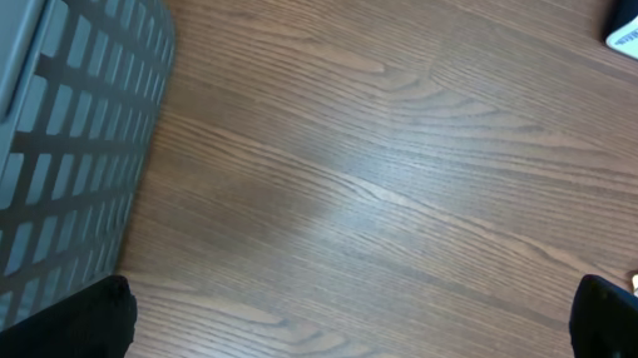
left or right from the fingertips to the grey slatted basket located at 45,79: left
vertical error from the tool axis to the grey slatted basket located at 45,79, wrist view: up 0.022 metres
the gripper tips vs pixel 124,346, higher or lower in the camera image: higher
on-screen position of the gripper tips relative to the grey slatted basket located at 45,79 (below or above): below
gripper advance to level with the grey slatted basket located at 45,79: 0.111 metres
